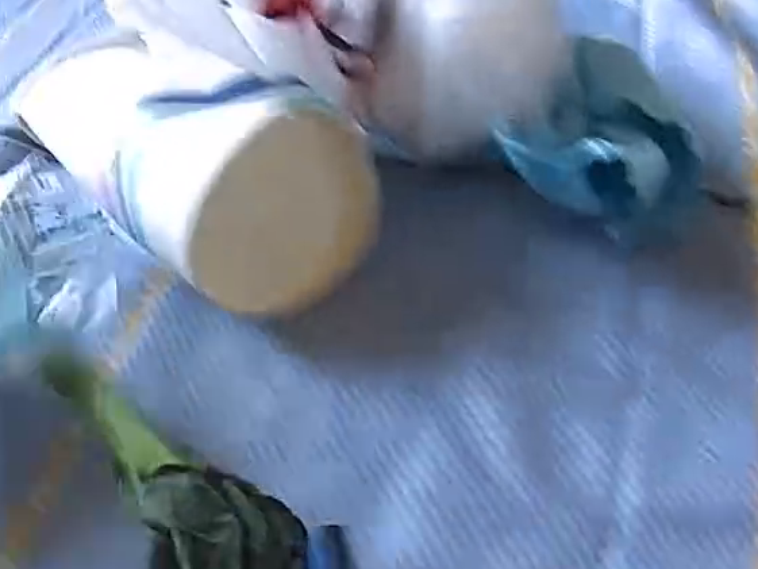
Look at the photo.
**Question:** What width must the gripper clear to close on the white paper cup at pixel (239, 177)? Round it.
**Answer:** Close to 5 centimeters.

